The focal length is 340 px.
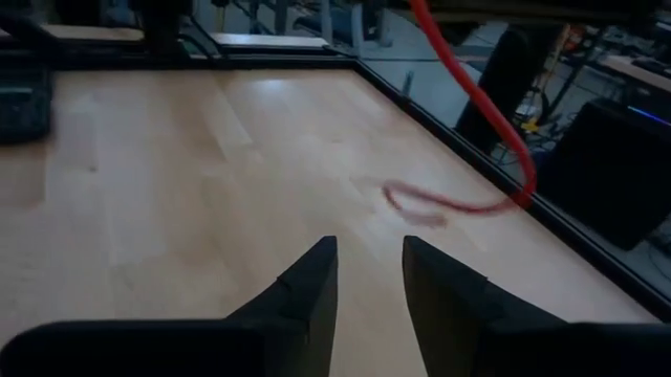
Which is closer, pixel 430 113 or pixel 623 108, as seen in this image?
pixel 430 113

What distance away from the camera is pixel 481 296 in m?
0.066

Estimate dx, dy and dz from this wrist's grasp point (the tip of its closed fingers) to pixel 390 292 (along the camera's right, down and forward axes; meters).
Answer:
(0.037, 0.075, 0.203)

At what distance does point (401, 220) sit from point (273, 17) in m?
2.852

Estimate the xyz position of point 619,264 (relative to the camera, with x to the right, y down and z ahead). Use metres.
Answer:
(0.324, 0.085, 0.389)

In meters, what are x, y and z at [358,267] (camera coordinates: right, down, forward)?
(0.019, 0.074, 0.327)

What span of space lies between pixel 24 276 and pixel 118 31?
0.518 meters

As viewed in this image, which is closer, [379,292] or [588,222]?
[379,292]

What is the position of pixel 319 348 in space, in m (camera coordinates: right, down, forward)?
(-0.004, 0.030, 0.065)

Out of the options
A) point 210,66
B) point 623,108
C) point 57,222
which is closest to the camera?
point 57,222

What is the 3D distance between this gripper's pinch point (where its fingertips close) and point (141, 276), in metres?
0.240

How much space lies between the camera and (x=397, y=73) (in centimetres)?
323.8

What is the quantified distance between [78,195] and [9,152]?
99mm

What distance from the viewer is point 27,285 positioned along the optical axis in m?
0.247

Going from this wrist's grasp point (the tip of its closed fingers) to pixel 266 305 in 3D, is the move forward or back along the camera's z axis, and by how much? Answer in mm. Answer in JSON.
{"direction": "back", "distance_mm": 47}

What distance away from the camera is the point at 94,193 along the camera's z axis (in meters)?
0.325

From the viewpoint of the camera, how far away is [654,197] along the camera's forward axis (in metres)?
1.640

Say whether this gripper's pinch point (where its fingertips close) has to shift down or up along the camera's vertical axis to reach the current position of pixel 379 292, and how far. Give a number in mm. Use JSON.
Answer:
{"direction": "down", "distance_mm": 74}

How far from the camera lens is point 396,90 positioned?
0.651 metres

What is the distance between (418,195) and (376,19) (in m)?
1.896

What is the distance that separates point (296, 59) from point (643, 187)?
1.886m

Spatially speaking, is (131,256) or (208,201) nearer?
(131,256)

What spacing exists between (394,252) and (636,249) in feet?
7.157

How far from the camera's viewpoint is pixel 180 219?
325mm

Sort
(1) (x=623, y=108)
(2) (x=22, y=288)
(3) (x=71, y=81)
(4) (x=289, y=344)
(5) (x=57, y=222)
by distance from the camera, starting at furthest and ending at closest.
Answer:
1. (1) (x=623, y=108)
2. (3) (x=71, y=81)
3. (5) (x=57, y=222)
4. (2) (x=22, y=288)
5. (4) (x=289, y=344)

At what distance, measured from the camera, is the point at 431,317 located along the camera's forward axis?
79 mm

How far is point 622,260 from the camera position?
393mm
